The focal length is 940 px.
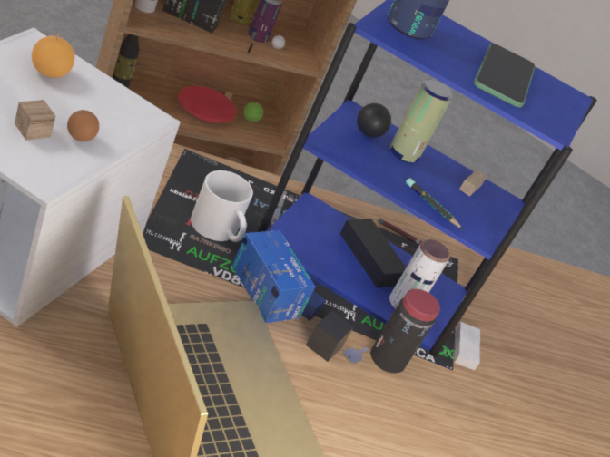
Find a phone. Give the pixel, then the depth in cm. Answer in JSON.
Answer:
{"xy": [505, 75], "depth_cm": 139.3}

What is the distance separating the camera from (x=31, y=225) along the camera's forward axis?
1444mm

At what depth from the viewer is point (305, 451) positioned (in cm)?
130.4

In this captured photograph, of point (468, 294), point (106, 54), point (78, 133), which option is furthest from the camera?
point (106, 54)

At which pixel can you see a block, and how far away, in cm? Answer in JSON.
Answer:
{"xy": [373, 252], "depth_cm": 164.5}

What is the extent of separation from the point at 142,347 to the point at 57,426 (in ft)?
0.479

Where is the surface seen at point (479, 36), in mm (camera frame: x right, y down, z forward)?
(275, -302, 1491)

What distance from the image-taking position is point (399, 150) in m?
1.538

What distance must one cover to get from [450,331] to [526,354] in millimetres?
211

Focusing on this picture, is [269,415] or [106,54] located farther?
[106,54]

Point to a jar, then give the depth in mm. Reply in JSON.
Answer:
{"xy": [405, 331], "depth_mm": 1436}

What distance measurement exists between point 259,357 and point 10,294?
0.370 meters

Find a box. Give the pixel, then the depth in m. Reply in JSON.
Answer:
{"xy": [273, 276], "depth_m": 1.452}

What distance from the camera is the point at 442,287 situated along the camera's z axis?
5.569ft

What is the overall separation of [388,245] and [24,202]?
62.7cm

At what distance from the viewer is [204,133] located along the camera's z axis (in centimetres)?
292.5

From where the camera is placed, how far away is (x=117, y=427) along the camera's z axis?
1.236m

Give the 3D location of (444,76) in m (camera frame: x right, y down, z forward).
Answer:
(0.197, -0.215, 1.338)

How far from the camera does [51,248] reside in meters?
1.248

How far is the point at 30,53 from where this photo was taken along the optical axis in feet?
4.567
